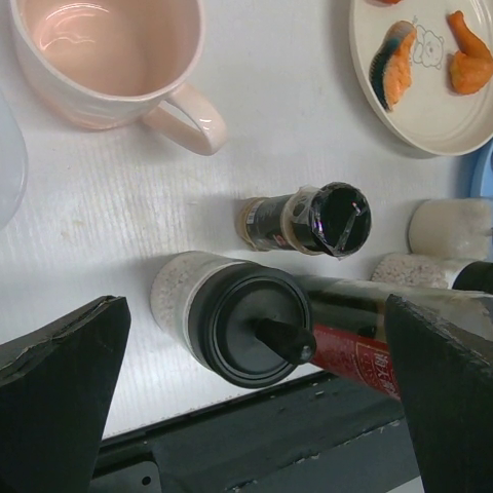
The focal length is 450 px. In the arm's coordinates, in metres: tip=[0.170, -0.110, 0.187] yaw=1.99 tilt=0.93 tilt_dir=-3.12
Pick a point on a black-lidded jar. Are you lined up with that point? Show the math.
Black-lidded jar: at (229, 305)
Where the gripper would land if lowered straight down: (141, 265)
Gap right in the image ≈ 0.018 m
Gap up in the image ≈ -0.011 m
Image right, in the arm's axes = (cos(yaw), sin(yaw)) = (cos(1.99), sin(1.99)) = (-0.407, 0.913)
Image up, in the arm's axes = (-sin(yaw), cos(yaw)) = (-0.913, -0.407)
Move = gap right × image right + gap up × image up = 0.018 × (-0.407, 0.913) + (-0.011) × (-0.913, -0.407) = (0.003, 0.021) m
Target = tip + move = (0.170, -0.110) + (0.003, 0.021) = (0.173, -0.089) m
Length of the move = √(0.003² + 0.021²) = 0.021 m
Lined up (within 0.02 m)? 0.021 ≥ 0.02, so no
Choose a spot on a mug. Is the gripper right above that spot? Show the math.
Mug: at (109, 51)
Where the gripper would land if lowered straight down: (141, 265)
Gap right in the image ≈ -0.020 m
Gap up in the image ≈ 0.136 m
Image right, in the arm's axes = (cos(yaw), sin(yaw)) = (cos(1.99), sin(1.99)) = (-0.407, 0.913)
Image up, in the arm's axes = (-sin(yaw), cos(yaw)) = (-0.913, -0.407)
Move = gap right × image right + gap up × image up = -0.020 × (-0.407, 0.913) + 0.136 × (-0.913, -0.407) = (-0.116, -0.074) m
Target = tip + move = (0.170, -0.110) + (-0.116, -0.074) = (0.054, -0.184) m
Length of the move = √((-0.116)² + (-0.074)²) = 0.138 m
Lined up (within 0.02 m)? 0.138 ≥ 0.02, so no
